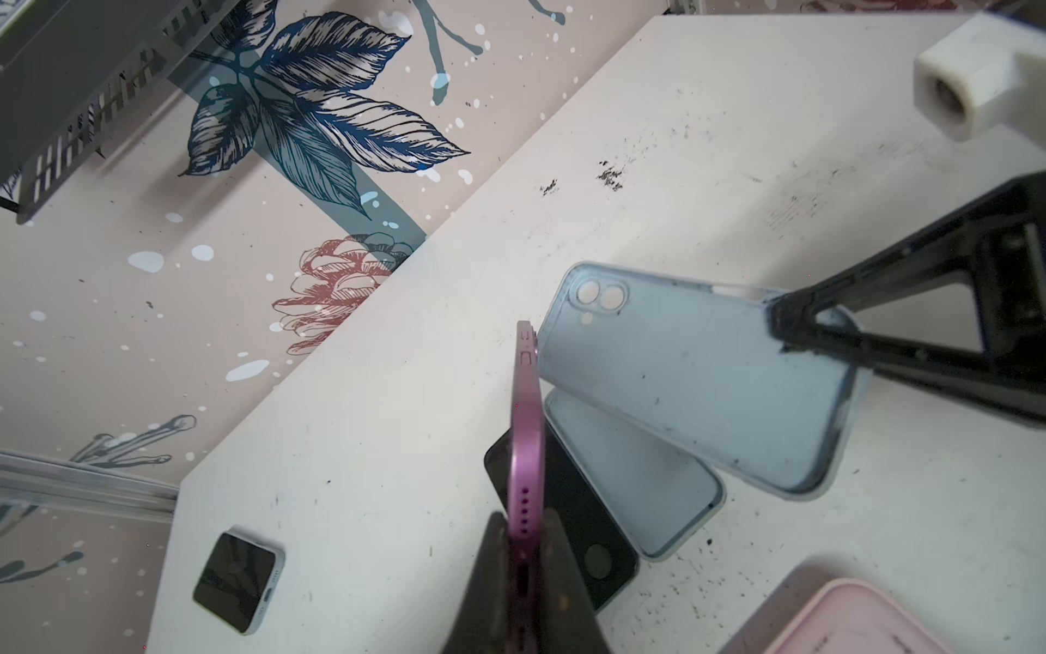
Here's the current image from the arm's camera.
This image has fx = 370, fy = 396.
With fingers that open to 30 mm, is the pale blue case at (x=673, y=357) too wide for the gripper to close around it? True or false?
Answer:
True
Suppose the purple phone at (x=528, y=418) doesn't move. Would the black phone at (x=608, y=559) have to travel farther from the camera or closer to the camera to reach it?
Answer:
Closer
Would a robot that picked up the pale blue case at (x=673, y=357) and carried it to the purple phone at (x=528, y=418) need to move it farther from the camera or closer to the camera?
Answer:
Closer
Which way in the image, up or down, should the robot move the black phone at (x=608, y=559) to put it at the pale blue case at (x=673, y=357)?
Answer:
Up
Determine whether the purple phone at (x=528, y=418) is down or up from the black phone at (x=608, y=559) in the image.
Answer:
Up
